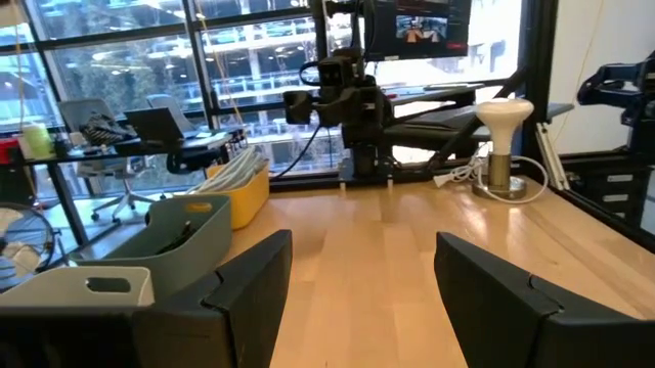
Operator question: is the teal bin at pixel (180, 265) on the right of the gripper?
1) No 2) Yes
1)
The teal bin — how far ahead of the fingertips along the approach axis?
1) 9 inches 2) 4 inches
1)
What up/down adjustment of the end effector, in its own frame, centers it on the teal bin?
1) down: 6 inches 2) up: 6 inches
1)
